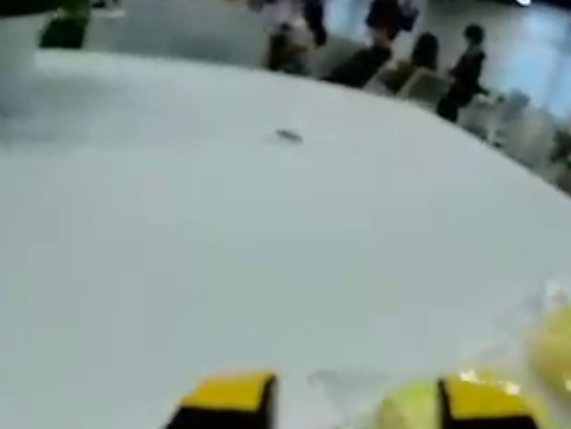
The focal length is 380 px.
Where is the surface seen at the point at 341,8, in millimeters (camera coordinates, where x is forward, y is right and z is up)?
(4880, 717, 3040)

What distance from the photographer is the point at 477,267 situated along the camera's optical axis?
0.327m

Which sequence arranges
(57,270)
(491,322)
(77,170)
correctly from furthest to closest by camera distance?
(77,170) > (491,322) > (57,270)

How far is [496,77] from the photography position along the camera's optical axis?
440.9 centimetres

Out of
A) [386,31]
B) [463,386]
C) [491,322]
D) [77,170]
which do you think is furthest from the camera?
[386,31]

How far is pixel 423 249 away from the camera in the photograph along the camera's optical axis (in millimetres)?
335

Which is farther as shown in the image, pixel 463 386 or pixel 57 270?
pixel 57 270

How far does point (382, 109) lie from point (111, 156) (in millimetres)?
742

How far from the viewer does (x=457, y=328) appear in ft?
0.798

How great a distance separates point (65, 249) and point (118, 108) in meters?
0.320

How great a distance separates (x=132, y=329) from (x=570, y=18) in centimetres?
555.0

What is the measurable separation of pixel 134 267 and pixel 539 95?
5200 mm

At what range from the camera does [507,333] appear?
0.244 m

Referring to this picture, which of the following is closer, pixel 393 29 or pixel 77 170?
pixel 77 170

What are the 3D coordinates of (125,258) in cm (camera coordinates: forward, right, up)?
(23.6, -10.9, -2.9)

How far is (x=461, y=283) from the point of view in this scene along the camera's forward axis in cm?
29.5

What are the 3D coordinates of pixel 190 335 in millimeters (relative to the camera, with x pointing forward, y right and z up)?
(197, -55, -66)

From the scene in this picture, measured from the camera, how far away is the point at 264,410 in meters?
0.093

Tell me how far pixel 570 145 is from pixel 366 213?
451.8 cm

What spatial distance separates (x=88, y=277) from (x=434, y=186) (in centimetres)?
44.7

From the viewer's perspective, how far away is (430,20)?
532.3 cm

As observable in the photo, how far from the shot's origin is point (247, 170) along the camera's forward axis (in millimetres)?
399

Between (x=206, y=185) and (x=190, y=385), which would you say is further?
(x=206, y=185)
